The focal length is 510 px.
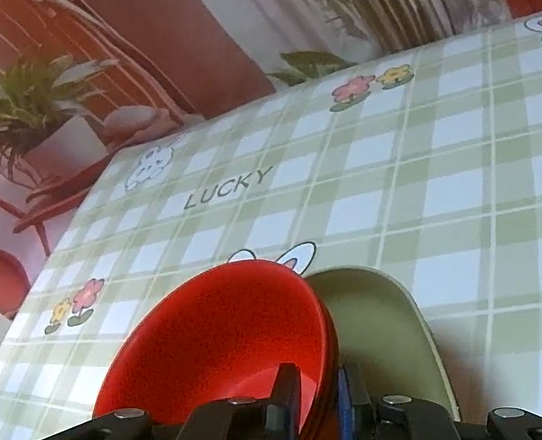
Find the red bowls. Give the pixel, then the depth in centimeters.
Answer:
(215,340), 21.8 centimeters

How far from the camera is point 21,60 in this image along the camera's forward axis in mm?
612

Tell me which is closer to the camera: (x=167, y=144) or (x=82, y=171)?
(x=167, y=144)

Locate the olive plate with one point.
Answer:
(381, 319)

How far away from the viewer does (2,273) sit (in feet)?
3.205

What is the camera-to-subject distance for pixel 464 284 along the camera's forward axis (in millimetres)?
248

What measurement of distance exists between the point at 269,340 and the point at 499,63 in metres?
0.287

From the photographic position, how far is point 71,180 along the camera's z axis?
0.798 m

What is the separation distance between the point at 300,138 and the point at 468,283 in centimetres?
23.6

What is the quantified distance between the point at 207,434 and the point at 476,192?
0.247 metres

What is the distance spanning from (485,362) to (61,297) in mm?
424

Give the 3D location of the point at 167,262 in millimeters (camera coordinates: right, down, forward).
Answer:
(-86, 34, 425)

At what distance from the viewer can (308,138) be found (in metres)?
0.436

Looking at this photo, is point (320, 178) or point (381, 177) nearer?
point (381, 177)

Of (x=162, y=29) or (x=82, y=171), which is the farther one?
(x=82, y=171)

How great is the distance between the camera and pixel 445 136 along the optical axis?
1.104 ft

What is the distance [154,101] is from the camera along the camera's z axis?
66.5 centimetres

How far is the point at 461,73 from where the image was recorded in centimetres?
37.9

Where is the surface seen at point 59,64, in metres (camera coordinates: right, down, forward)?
(-0.277, -0.203, 0.618)
